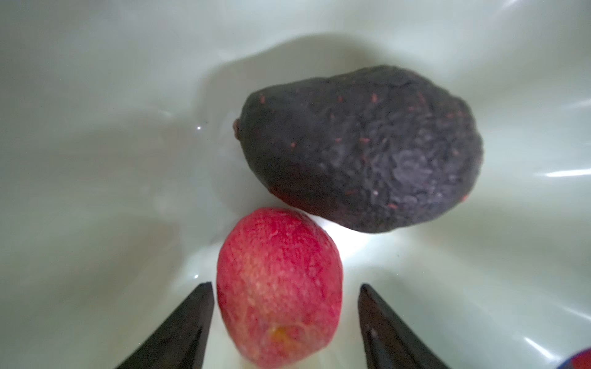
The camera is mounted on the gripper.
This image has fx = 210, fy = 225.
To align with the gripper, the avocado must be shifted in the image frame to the left.
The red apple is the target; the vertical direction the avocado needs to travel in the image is down.
